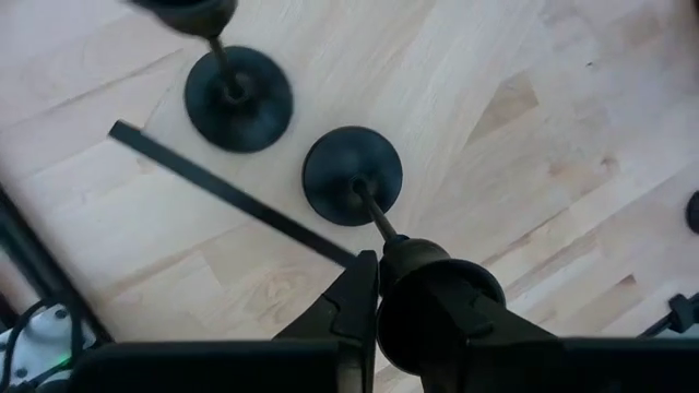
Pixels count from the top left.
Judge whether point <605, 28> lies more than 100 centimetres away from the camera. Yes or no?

No.

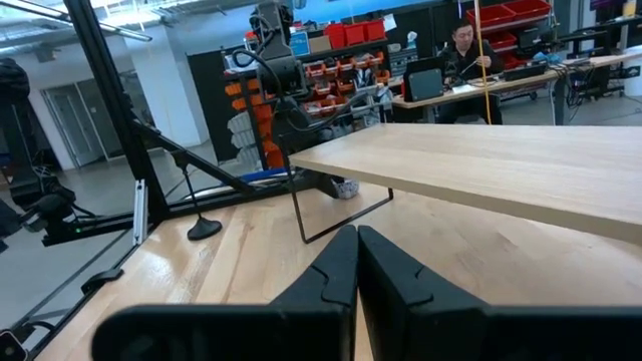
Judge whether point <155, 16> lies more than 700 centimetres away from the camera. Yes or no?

No.

